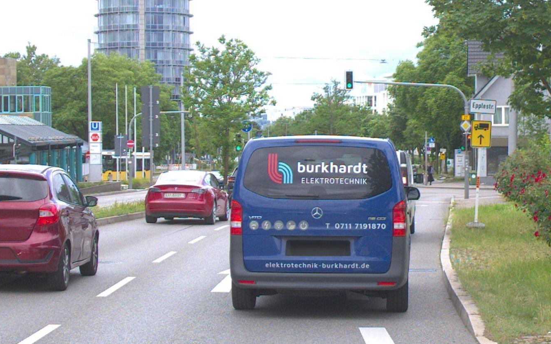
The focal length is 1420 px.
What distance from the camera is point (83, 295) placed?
1691 cm

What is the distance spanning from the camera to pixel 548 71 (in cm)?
3245

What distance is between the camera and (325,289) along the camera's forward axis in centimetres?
1384

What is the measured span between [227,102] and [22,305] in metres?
49.3

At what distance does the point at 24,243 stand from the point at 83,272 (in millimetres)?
4149

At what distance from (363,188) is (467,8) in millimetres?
17823

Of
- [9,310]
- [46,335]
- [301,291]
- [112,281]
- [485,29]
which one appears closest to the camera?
[46,335]

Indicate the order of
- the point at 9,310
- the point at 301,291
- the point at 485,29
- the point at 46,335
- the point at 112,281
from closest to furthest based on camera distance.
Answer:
the point at 46,335
the point at 301,291
the point at 9,310
the point at 112,281
the point at 485,29

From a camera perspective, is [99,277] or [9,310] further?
[99,277]

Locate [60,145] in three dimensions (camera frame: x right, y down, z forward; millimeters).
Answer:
(-12063, -1480, 79716)

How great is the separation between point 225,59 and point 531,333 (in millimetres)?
53492

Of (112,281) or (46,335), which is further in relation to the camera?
(112,281)

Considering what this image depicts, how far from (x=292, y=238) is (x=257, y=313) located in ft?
3.75

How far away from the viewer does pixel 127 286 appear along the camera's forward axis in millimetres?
18234

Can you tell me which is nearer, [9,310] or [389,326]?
[389,326]

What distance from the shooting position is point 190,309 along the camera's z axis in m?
15.5

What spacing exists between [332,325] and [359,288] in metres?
0.55

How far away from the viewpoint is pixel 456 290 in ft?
60.1

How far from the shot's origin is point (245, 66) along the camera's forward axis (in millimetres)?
65151

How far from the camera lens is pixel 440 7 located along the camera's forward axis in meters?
31.2

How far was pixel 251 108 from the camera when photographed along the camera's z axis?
63532mm

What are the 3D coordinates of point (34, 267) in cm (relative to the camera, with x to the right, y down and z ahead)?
(-273, 107, 1607)

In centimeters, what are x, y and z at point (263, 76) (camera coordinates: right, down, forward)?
(-54, -446, 6647)
